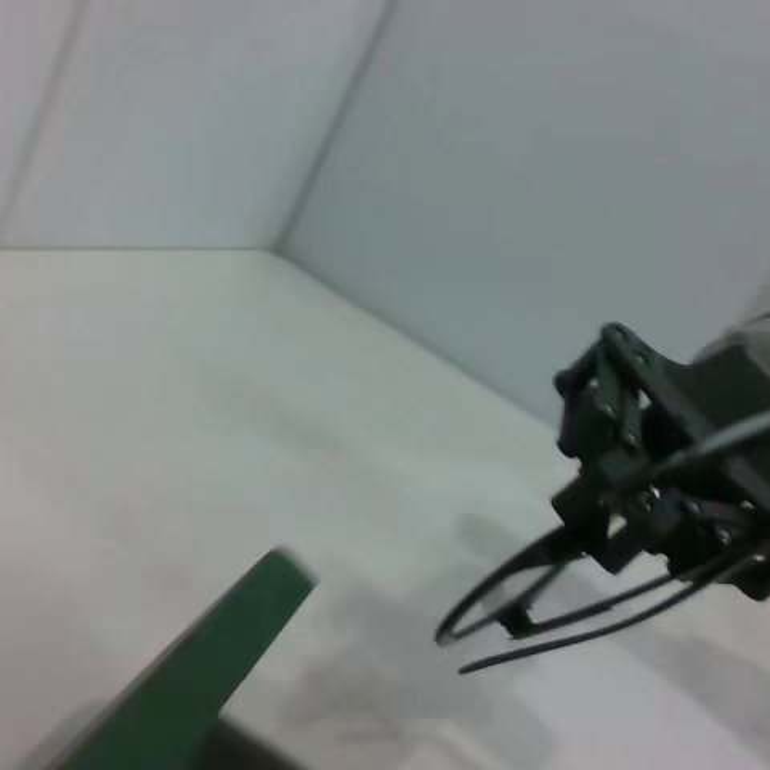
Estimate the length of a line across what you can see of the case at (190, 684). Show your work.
True size ≈ 1.8 cm
Opposite edges: (160, 653), (218, 713)
Size in pixels = sqrt((218 - 160)^2 + (713 - 653)^2) = 83 px
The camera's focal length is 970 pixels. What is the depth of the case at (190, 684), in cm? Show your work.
Depth = focal length * true size / size in pixels = 970 * 1.8 / 83 = 21.0 cm
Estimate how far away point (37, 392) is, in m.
0.471
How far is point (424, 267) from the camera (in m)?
0.892
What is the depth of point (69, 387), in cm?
49.2
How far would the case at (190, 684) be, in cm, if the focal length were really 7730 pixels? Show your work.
Depth = focal length * true size / size in pixels = 7730 * 1.8 / 83 = 167.6 cm
